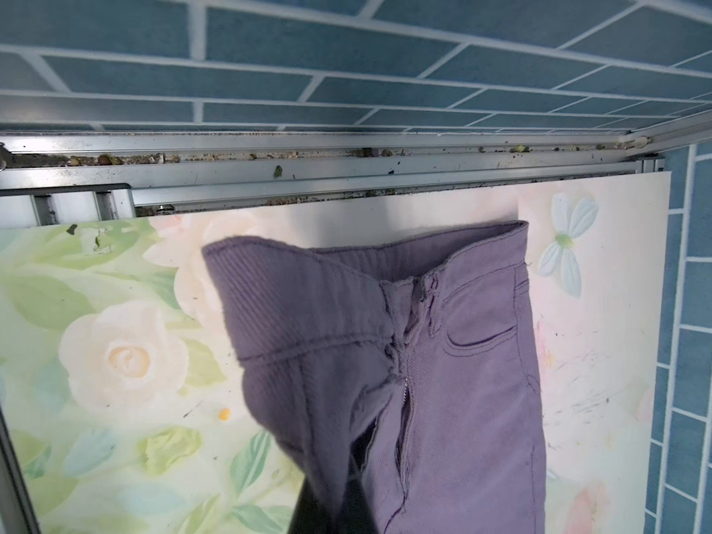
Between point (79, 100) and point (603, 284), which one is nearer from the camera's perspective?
point (79, 100)

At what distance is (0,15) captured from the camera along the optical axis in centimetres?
10.1

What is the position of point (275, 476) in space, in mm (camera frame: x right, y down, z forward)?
(-62, 151, 216)

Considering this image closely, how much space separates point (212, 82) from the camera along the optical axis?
0.16 metres

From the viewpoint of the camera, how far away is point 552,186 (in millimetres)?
352

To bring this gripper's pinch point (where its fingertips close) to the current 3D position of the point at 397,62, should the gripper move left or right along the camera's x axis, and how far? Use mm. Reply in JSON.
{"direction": "right", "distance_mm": 30}

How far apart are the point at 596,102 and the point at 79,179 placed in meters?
0.40

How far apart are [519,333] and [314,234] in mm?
246

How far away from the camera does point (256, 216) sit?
0.673 ft

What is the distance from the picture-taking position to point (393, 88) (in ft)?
0.67

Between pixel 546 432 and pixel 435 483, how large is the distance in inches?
7.51

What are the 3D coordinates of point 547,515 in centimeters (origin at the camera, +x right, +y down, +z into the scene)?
(26.0, 31.7, 41.1)

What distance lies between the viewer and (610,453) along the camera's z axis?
469 mm

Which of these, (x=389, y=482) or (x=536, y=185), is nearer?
(x=389, y=482)

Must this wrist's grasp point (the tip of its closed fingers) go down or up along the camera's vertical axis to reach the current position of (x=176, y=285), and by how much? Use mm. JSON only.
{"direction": "up", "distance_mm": 46}

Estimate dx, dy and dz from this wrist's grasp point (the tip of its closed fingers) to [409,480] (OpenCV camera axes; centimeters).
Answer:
(5.6, 12.1, 17.1)

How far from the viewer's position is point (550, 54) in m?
0.19

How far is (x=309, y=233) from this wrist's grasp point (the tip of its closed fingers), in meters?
0.16

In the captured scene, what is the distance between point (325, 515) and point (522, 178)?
38.8 centimetres

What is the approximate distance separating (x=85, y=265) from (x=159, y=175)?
0.08 meters

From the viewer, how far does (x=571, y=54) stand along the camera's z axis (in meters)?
0.20

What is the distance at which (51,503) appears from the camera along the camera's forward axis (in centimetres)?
15.1

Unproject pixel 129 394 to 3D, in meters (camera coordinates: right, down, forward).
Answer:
(-0.140, 0.073, 0.168)

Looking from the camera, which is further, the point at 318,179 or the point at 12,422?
the point at 318,179

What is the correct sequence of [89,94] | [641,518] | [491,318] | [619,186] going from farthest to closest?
[641,518]
[619,186]
[491,318]
[89,94]

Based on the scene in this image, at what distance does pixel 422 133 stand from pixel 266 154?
0.15m

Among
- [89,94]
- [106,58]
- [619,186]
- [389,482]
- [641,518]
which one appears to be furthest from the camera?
[641,518]
